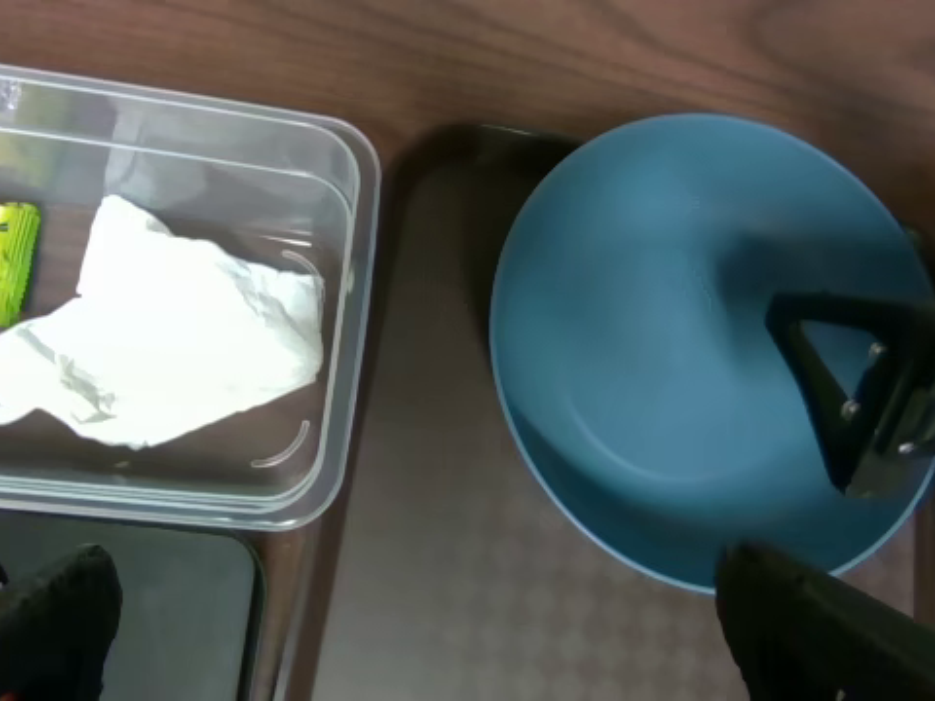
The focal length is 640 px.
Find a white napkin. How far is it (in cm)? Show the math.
Location: (178, 343)
Edge pixels: (95, 438), (125, 201)
Apparent size = √((125 - 95)² + (438 - 201)²) = 239 px
Real size ≈ 10.2 cm
Depth = focal length × real size / apparent size = 640 × 10.2 / 239 = 27.3 cm
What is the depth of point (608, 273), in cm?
30.7
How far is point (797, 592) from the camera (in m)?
0.077
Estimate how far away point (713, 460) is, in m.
0.298
